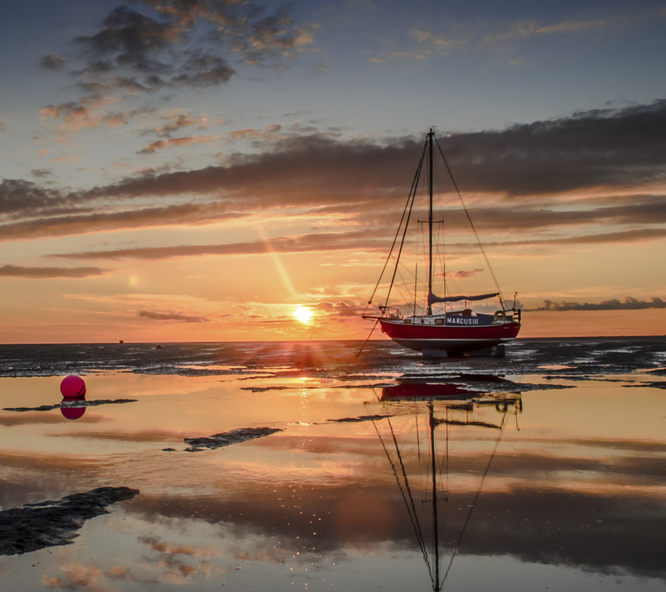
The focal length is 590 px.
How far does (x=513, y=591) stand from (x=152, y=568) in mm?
4518

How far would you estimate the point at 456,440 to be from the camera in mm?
15943

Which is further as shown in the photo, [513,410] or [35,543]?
[513,410]

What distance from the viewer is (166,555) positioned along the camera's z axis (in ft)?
27.0

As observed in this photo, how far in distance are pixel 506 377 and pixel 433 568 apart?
3047 centimetres

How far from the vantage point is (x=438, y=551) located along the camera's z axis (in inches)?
318

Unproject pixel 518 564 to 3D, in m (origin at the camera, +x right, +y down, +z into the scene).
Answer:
(2.39, 3.46, 7.50)

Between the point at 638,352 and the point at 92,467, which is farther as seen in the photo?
the point at 638,352

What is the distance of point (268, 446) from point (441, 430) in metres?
5.16

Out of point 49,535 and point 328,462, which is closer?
point 49,535

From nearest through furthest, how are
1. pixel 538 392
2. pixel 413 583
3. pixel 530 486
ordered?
pixel 413 583 → pixel 530 486 → pixel 538 392

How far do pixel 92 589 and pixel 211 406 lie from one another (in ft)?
59.0

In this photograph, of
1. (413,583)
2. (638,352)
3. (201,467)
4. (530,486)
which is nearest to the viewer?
(413,583)

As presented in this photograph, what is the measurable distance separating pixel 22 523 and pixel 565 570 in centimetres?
821

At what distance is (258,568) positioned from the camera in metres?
7.68

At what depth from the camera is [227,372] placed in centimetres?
4718

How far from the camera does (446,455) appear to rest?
14.1 metres

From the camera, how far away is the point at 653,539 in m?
8.21

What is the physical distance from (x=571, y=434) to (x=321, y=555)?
36.3 feet

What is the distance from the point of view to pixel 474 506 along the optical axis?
10.0 metres

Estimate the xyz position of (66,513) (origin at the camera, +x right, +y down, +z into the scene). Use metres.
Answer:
(-4.41, 3.64, 10.24)

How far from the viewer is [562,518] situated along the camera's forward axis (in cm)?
931

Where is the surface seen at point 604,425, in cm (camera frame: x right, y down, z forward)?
(842, 404, 1796)
